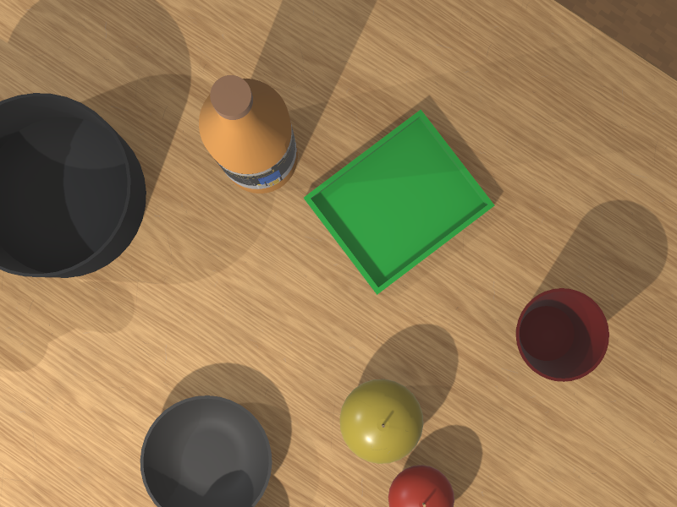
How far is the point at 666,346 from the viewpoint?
1074 millimetres

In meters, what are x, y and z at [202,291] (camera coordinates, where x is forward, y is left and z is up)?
(1.076, 0.136, -0.038)

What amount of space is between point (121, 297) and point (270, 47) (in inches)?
11.51

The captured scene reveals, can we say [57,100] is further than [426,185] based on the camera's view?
No

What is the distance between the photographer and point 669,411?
1070 millimetres

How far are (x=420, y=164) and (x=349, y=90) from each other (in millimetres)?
104

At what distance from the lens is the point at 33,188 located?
1.08 meters

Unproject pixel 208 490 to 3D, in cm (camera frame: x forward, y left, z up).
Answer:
(106.1, 12.8, -23.4)

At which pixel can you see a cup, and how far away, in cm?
(562, 335), 107.0 cm

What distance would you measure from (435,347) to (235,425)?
212mm

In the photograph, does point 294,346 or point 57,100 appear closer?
point 57,100

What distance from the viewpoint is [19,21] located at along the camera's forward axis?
109.1cm

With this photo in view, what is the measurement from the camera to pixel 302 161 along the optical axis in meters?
1.08

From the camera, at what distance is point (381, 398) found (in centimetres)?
100.3

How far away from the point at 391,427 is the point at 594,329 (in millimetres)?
214

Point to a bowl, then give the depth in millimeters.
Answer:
[206,455], 1063 millimeters

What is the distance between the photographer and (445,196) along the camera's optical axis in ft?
3.54

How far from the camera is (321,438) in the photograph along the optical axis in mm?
1068
